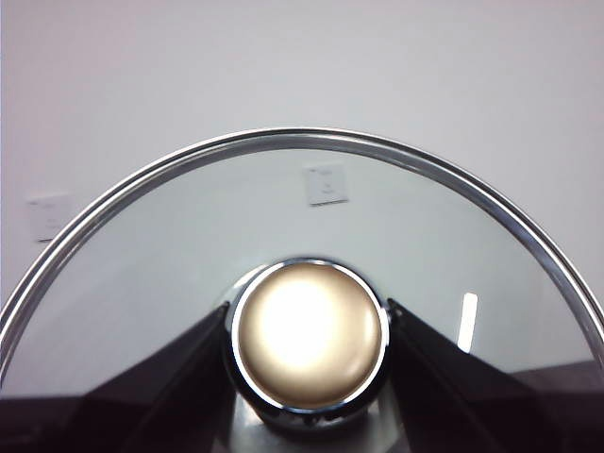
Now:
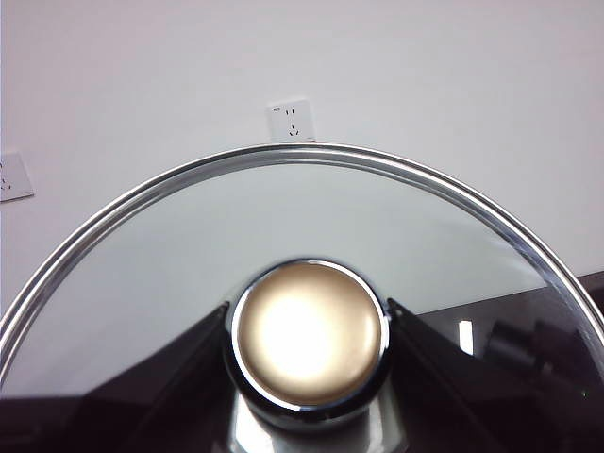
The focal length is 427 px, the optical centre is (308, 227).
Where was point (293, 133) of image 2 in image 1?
[328, 190]
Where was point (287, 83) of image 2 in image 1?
hidden
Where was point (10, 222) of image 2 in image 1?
hidden
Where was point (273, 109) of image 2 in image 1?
[310, 170]
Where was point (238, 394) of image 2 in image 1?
moved
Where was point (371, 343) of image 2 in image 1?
moved
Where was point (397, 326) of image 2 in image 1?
on the gripper
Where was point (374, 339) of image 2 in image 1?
moved
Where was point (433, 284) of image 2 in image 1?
hidden
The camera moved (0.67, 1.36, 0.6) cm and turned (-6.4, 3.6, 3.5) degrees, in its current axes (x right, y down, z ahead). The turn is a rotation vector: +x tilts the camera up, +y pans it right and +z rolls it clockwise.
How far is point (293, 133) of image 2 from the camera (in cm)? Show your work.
Same point in image 1: (328, 190)
Lens distortion: small
Without the rotation = (328, 190) rotated by (6.4, -3.6, -3.5) degrees = (297, 141)
Parallax in y = 141 - 133 = 8 px, too small to triangulate
Depth ≈ 83.1 cm
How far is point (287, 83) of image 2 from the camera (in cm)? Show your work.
Same point in image 1: hidden, so can't triangulate
Depth ≈ 80.7 cm
